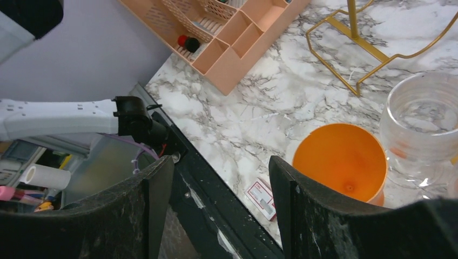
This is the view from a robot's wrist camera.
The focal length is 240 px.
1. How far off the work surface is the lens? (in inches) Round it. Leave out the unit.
15
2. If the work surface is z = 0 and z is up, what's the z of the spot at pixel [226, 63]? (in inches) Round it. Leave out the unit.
3
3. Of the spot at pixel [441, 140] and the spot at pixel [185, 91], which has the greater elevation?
spot at pixel [441, 140]
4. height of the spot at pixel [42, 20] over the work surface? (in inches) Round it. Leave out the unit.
13
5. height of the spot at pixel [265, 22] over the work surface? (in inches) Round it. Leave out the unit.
1
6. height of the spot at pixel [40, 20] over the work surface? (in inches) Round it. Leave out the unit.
13
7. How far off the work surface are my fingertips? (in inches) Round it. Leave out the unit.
11
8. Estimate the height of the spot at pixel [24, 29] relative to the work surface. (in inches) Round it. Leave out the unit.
14
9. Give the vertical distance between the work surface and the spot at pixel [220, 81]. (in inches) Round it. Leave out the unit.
2
